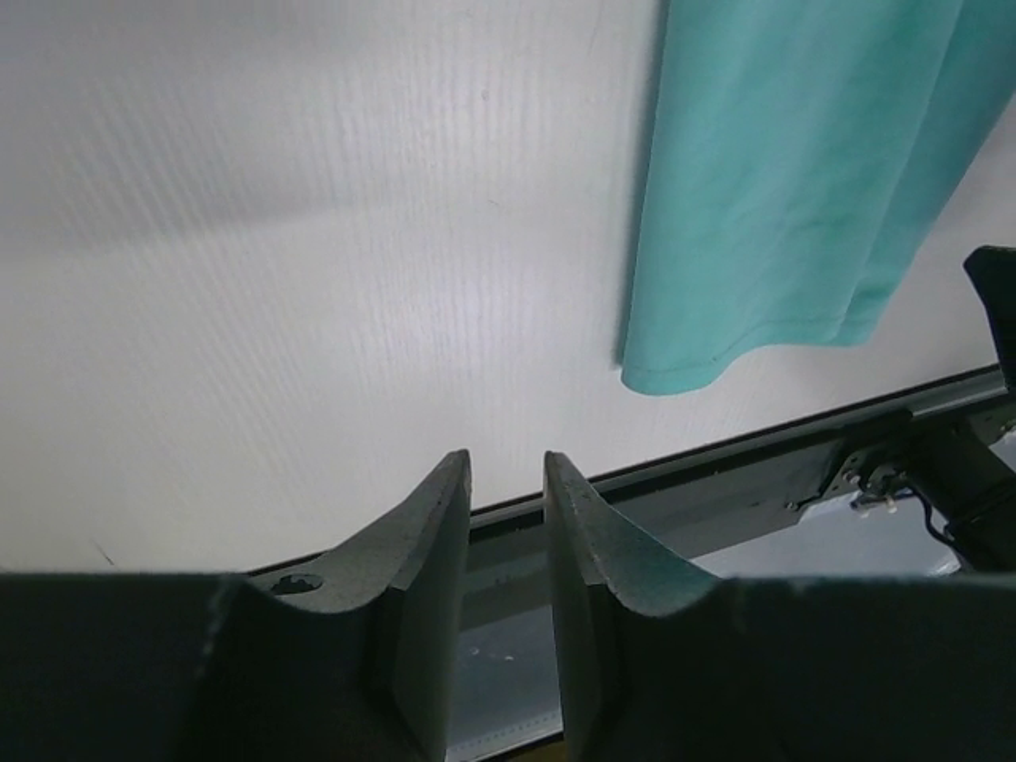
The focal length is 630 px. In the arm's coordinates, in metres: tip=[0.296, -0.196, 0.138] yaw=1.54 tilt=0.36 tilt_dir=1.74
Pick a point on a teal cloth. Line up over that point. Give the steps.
Teal cloth: at (819, 127)
Going straight down, the gripper lands at: (392, 213)
Error right in the picture ≈ 0.172 m
Error up in the picture ≈ 0.012 m
Picture right, in the arm's axes = (cos(yaw), sin(yaw)) = (cos(1.54), sin(1.54)) = (0.031, 1.000)
Picture up, in the arm's axes = (-sin(yaw), cos(yaw)) = (-1.000, 0.031)
Move = error right × picture right + error up × picture up = 0.172 × (0.031, 1.000) + 0.012 × (-1.000, 0.031) = (-0.007, 0.172) m
New position = tip + move = (0.296, -0.196) + (-0.007, 0.172) = (0.289, -0.024) m
Length of the move = √((-0.007)² + 0.172²) = 0.172 m
Lined up before the move (within 0.02 m)? 0.172 ≥ 0.02, so no
